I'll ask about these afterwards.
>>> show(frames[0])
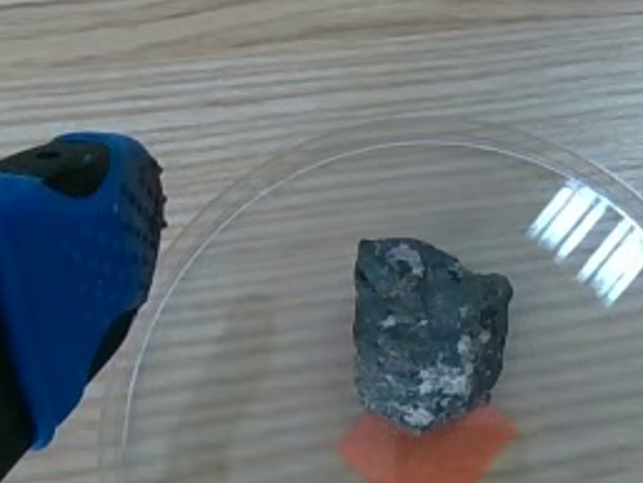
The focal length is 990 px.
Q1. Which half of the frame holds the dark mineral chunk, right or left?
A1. right

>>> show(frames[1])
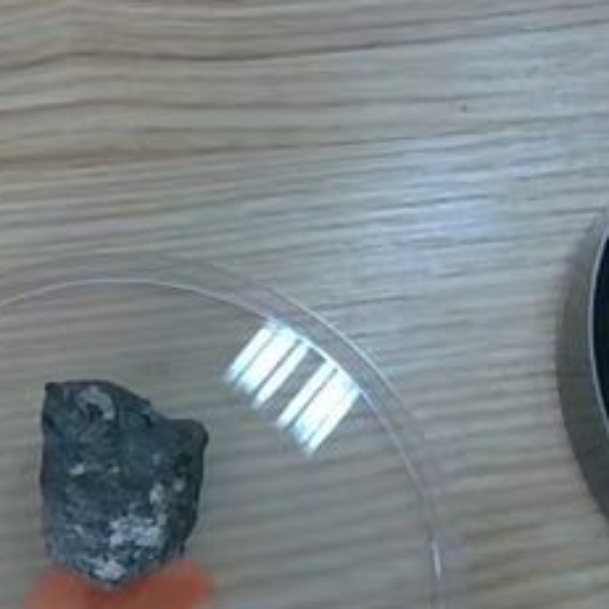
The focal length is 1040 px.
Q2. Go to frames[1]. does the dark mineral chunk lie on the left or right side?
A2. left

